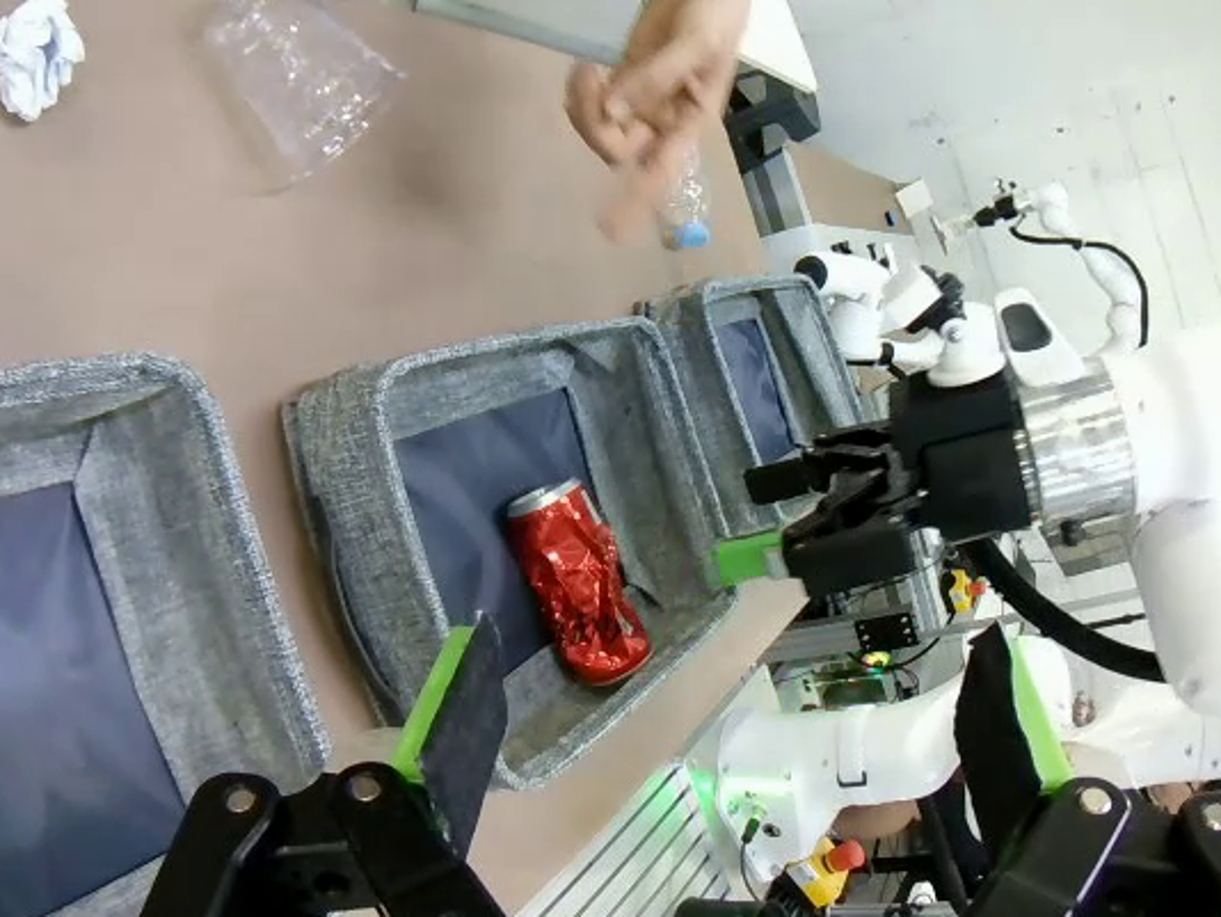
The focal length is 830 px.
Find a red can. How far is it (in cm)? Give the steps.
Pixel: (563, 545)
Edge pixels: (539, 490), (624, 677)
Span in the image = √((624 - 539)² + (677 - 490)²) = 205 px
True span ≈ 13.1 cm
Distance from the camera = focal length · true span / span in the image = 830 · 13.1 / 205 = 53.0 cm
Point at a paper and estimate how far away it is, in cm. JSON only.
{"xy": [35, 46], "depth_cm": 25.6}
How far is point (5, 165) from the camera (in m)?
0.268
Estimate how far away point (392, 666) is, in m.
0.379
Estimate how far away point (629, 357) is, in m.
0.599
